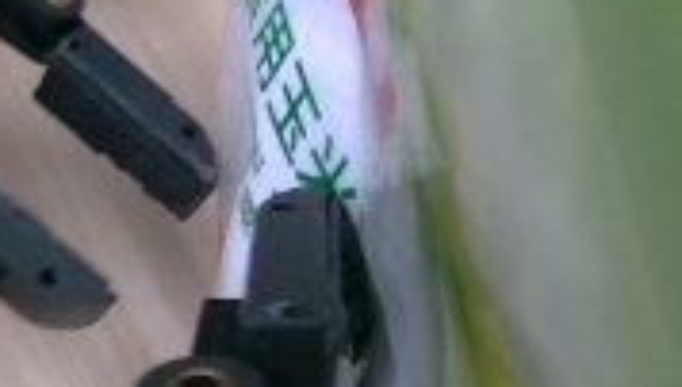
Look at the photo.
Work out which of point x=442, y=312 and point x=120, y=381 is closer to the camera. Looks like point x=442, y=312.
Work out which of point x=139, y=235 and point x=32, y=316 is closer to the camera. Looks like point x=32, y=316.
Work out which of point x=411, y=258 and point x=113, y=216 is closer to the camera. Looks like point x=411, y=258.
Tell me the distance from the viewpoint to point x=189, y=162. The camera is 6.3 in from point x=189, y=162.
